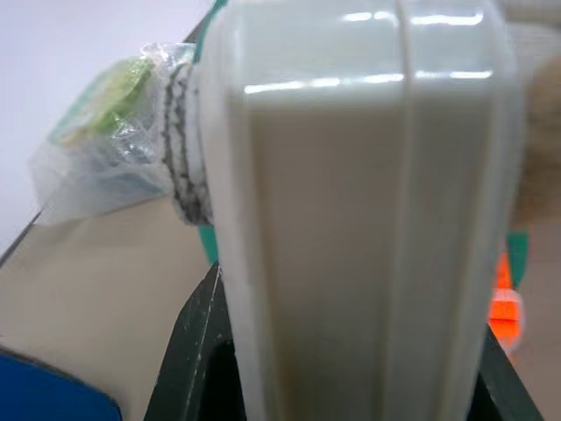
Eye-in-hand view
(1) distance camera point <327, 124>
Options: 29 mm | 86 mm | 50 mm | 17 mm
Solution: 50 mm
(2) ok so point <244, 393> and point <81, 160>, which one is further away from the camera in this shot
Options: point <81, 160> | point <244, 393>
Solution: point <81, 160>
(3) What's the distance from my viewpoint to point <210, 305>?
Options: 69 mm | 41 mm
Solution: 69 mm
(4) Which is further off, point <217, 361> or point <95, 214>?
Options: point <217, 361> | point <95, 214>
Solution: point <95, 214>
